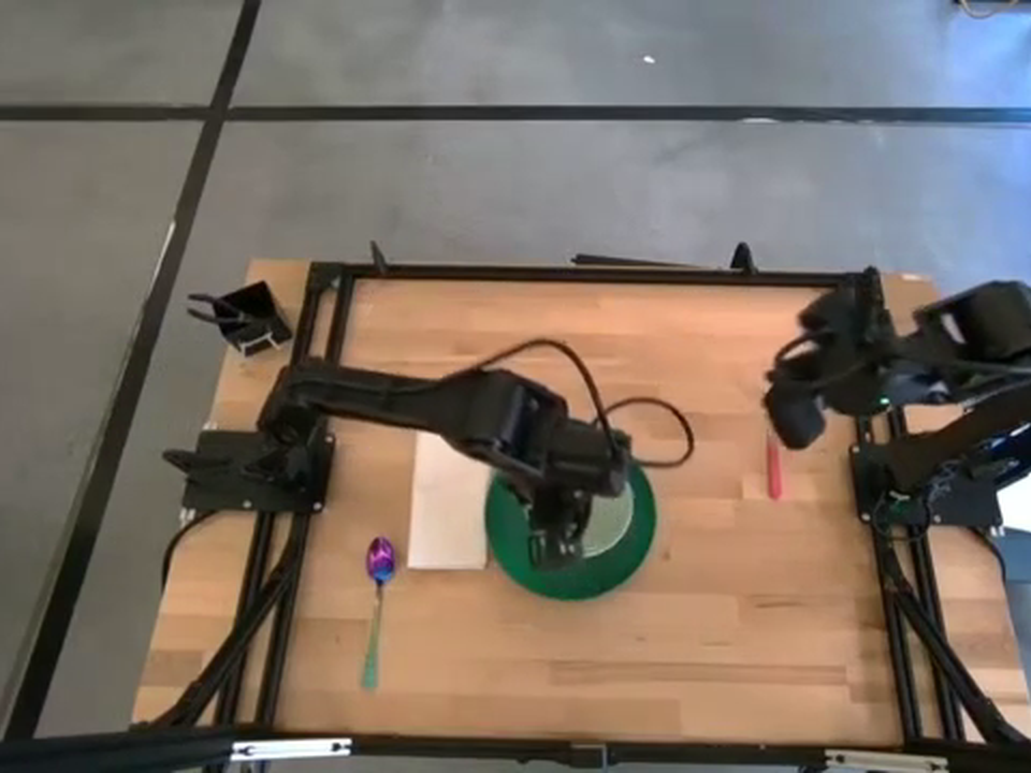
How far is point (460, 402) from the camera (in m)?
0.579
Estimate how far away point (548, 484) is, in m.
0.676
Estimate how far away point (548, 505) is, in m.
0.716
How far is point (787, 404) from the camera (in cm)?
61.9
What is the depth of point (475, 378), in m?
0.585
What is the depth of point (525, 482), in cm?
65.8
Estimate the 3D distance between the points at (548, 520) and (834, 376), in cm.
31.9
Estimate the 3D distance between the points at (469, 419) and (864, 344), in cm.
32.1
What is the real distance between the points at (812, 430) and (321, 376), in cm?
45.9
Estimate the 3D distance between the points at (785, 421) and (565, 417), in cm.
24.4
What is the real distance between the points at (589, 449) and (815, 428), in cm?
21.7
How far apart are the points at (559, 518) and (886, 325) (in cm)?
38.7
